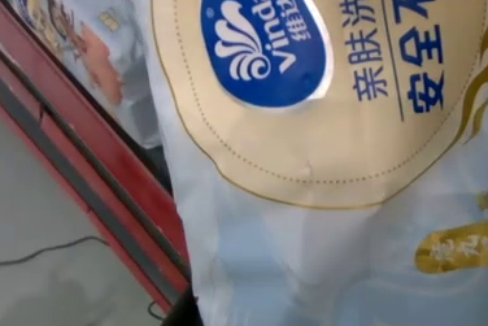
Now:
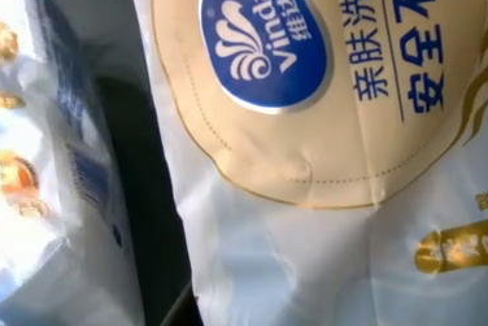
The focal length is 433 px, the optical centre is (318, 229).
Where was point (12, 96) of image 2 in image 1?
out of view
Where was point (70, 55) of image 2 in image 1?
out of view
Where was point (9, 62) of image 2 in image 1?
out of view
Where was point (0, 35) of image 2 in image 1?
out of view
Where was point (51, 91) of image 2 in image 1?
out of view
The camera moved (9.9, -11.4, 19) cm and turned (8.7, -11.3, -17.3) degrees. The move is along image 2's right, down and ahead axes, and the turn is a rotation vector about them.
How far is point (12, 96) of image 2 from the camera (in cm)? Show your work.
Same point in image 1: out of view, so can't triangulate
Depth ~ 16.3 cm
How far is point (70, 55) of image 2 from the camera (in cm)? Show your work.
Same point in image 1: out of view, so can't triangulate
Depth ~ 21.0 cm
